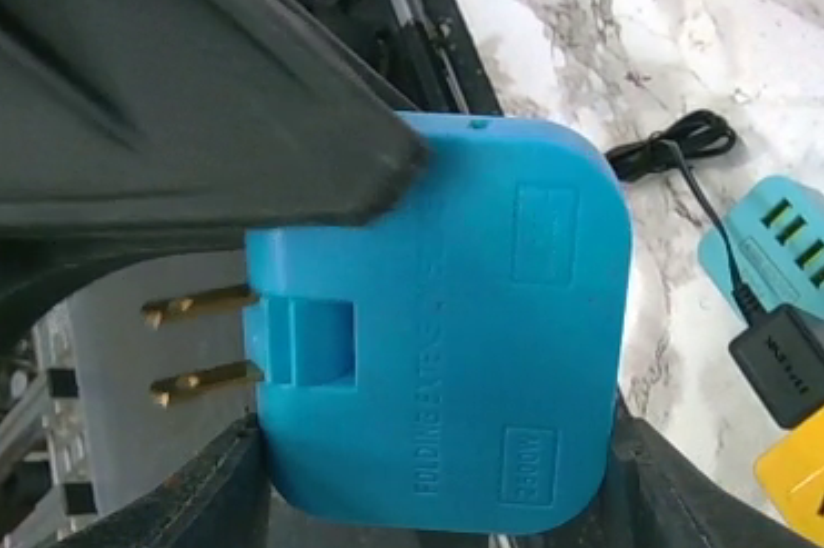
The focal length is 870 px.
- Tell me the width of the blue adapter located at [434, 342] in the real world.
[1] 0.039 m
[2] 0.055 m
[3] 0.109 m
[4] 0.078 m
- 2
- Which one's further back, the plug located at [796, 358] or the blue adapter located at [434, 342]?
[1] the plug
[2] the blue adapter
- 1
